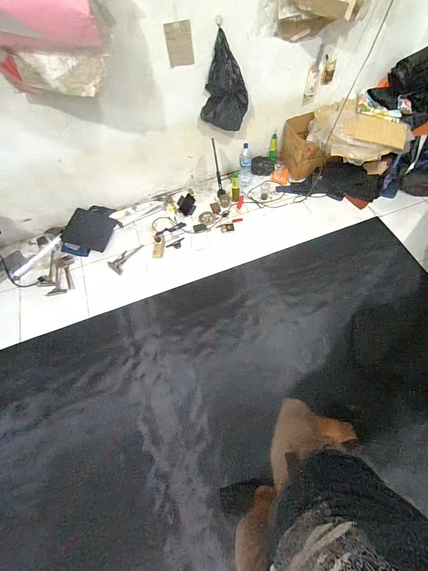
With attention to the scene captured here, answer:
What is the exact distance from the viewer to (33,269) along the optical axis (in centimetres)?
162.2

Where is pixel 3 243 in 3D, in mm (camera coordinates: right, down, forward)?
(-1280, -256, 1590)

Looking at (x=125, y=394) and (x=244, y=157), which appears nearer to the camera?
(x=125, y=394)

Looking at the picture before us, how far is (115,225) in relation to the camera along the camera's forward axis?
176.0cm

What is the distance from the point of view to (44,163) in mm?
1534

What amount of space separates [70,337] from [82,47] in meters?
1.208

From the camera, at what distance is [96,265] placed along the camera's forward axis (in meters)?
1.604

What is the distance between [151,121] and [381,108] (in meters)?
1.423

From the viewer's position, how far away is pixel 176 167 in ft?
5.606

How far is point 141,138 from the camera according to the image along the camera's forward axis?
1465 mm

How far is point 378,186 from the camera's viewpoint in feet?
5.385

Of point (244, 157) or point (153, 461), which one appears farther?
point (244, 157)

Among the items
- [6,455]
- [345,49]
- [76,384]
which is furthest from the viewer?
[345,49]

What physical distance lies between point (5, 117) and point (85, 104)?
0.415 meters

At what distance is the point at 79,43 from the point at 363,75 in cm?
158.6

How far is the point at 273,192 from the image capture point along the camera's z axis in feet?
5.837

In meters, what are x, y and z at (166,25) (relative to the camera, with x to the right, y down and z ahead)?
(-0.203, -1.150, 1.137)

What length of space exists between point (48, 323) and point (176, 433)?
0.981m

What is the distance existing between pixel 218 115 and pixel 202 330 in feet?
4.249

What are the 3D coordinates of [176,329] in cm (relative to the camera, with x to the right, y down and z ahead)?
(-21.6, 26.8, 147.7)

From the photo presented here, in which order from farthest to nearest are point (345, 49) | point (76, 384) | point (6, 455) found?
point (345, 49) > point (76, 384) > point (6, 455)

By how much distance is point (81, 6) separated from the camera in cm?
83.3
